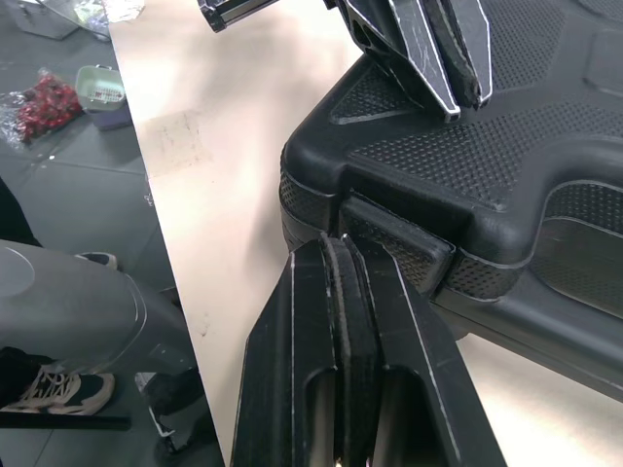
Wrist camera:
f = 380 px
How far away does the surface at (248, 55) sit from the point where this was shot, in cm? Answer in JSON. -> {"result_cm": 26.4}
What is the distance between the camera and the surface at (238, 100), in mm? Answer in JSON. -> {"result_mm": 230}
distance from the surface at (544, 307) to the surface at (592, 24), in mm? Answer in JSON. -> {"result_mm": 106}
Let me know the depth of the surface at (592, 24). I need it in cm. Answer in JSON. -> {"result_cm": 13.0}
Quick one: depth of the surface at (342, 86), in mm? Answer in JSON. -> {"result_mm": 110}
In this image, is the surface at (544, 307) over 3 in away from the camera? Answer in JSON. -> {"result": true}
